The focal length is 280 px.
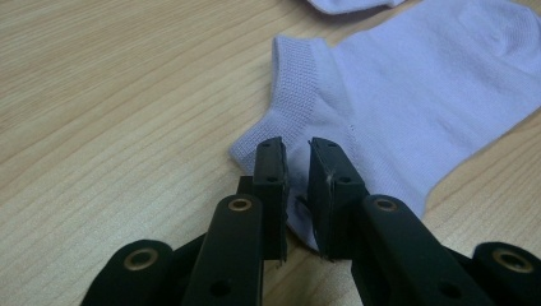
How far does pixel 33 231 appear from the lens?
0.10 meters

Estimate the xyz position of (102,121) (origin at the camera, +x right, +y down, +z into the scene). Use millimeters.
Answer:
(-76, -14, 125)

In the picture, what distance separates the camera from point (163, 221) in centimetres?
10.6

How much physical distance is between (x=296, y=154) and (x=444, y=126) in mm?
69

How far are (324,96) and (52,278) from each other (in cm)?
12.1

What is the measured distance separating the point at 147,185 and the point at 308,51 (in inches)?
3.40

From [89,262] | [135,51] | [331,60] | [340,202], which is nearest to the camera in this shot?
[340,202]

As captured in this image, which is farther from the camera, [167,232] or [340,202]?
[167,232]

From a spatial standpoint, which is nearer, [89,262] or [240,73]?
[89,262]

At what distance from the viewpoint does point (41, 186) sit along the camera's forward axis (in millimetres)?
110

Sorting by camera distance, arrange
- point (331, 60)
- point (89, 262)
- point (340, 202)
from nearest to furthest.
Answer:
point (340, 202) → point (89, 262) → point (331, 60)

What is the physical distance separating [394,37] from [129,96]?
143 mm

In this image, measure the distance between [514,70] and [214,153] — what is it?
158 millimetres

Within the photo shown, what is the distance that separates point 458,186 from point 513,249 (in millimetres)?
67

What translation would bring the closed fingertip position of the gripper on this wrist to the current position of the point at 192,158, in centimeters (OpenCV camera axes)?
(-4.4, -0.4, 0.6)

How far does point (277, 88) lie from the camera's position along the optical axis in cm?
11.0

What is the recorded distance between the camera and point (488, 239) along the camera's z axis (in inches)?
4.26

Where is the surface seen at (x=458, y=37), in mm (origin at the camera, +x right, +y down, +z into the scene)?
(106, -65, 154)

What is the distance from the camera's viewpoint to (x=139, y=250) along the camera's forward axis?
0.197 ft

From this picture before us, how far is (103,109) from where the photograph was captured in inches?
5.02

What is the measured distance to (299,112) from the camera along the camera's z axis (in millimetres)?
110

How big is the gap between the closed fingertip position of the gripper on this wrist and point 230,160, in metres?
0.03

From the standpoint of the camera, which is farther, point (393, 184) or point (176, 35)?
point (176, 35)

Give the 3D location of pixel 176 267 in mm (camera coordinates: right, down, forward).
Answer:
(-21, 26, 61)

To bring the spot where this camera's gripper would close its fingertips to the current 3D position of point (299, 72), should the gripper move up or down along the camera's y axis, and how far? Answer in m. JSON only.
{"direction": "up", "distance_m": 0.039}

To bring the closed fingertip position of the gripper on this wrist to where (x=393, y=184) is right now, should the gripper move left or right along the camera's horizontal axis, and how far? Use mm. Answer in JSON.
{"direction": "right", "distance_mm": 35}

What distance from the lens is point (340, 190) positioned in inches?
2.90
